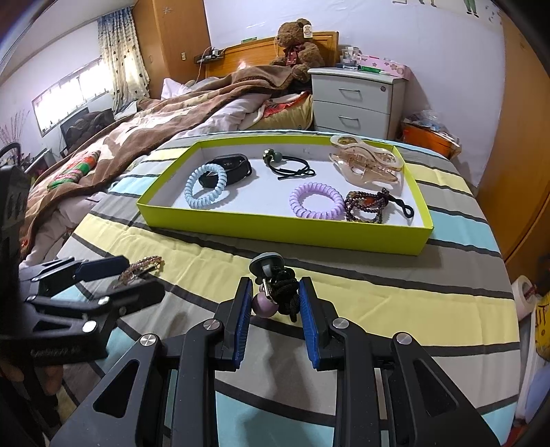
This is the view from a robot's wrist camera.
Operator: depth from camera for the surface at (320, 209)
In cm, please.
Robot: 19.8 centimeters.
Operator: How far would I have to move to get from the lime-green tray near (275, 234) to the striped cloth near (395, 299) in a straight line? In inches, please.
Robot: 4.2 inches.
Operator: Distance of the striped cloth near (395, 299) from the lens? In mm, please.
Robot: 129 millimeters.
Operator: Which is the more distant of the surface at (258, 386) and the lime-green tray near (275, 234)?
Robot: The lime-green tray near (275, 234).
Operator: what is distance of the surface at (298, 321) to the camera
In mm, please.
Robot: 131 millimeters.
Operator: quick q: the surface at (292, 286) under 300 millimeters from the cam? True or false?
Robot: True.
